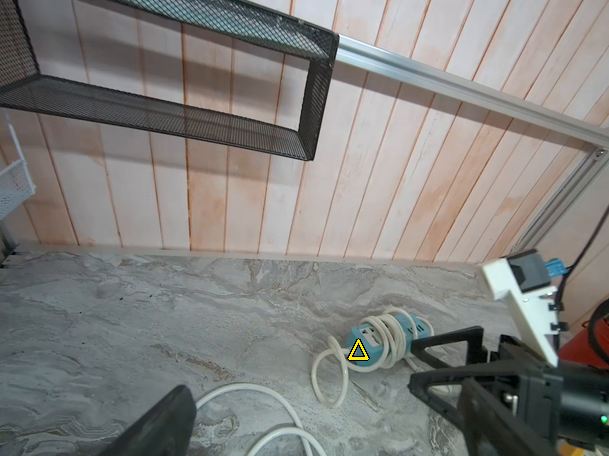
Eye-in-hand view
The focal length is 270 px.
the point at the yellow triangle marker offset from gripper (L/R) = Right by 0.047 m
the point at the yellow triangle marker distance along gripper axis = 0.221 m
